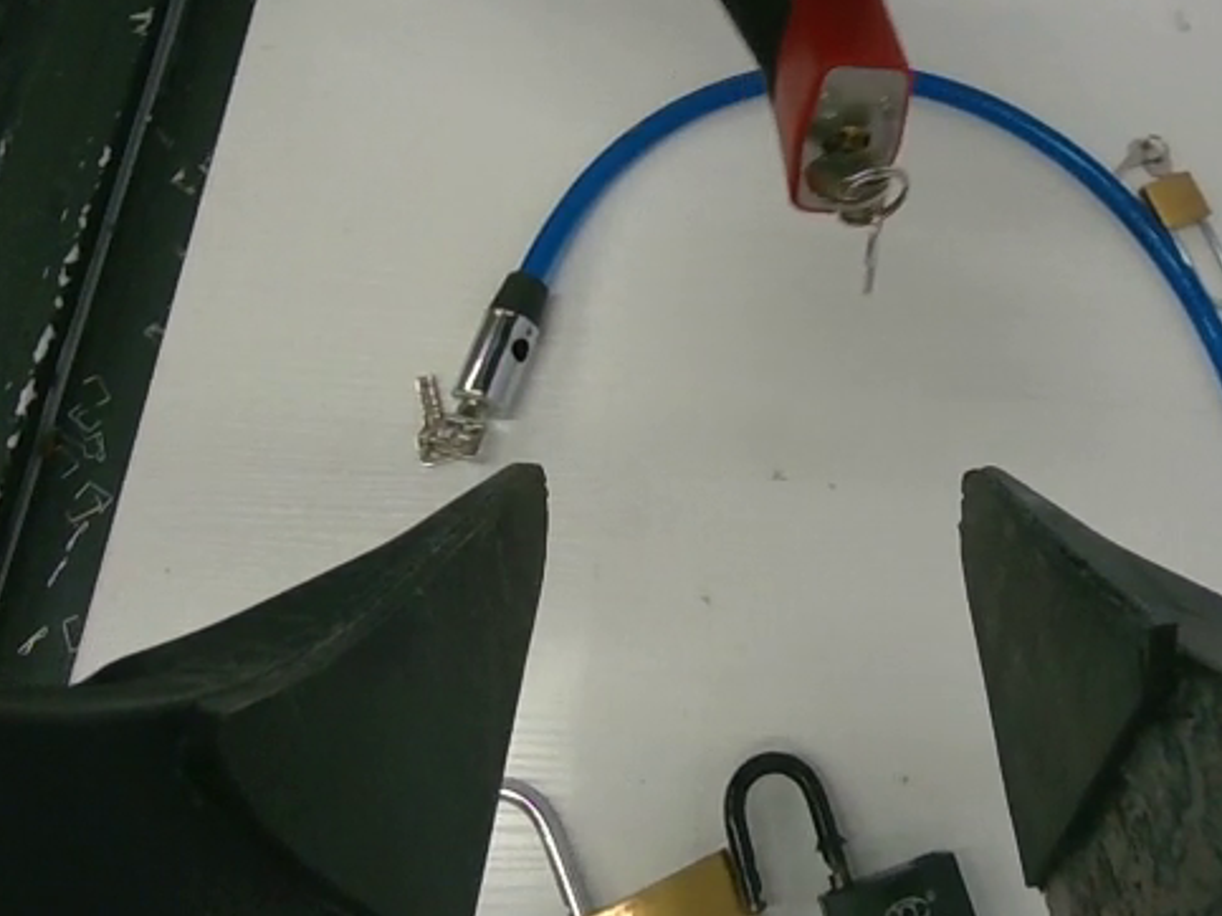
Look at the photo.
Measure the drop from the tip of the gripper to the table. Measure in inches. 11in
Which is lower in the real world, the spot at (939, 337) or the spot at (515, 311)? the spot at (939, 337)
